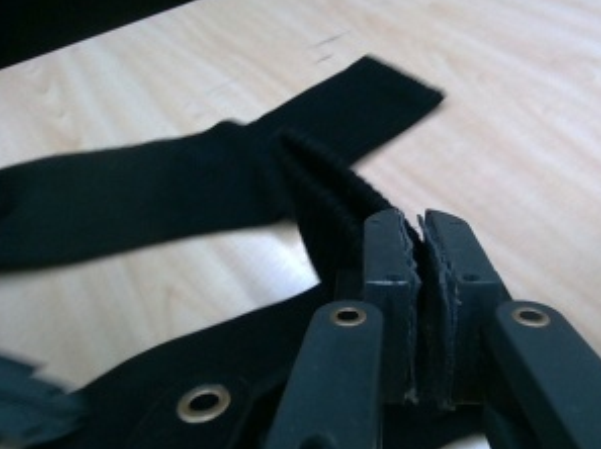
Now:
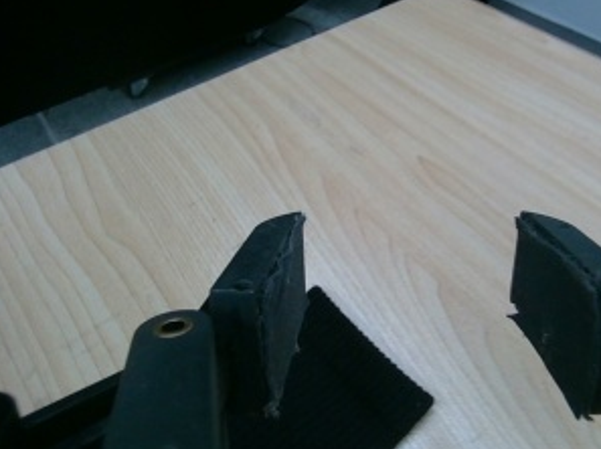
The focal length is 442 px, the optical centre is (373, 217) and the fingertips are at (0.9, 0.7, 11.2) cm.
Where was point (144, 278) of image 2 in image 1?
[253, 67]
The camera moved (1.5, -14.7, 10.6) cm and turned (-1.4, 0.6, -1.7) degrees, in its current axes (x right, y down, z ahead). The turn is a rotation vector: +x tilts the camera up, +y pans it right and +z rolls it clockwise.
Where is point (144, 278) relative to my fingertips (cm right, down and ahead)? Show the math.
Match in image 1: (253, 67)
Lens distortion: small
Without the rotation = (253, 67) rotated by (1.4, -0.6, 1.7) degrees = (252, 51)
Disparity in y = 51 − 278 = -227 px
Pixels from centre = 51 − 217 = -166 px
Depth = (focal length × move down − pixels from centre × move ahead) / disparity = (442 × (-14.7) − (-166) × 10.6) / (-227) = (-6497.4 − (-1759.6)) / (-227) = -4737.8 / (-227) = 20.9 cm
Right of the camera = (x − centre x) × depth / focal length = (144 − 373) × 20.9 / 442 = -10.8 cm
Down from the camera = (y − centre y) × depth / focal length = (278 − 217) × 20.9 / 442 = 2.9 cm
Offset = (right, down, depth) − fingertips = (-10.8, 2.9, 20.9) − (0.9, 0.7, 11.2) = (-11.7, 2.2, 9.7) cm
Would the fingertips close on that exact spot? no
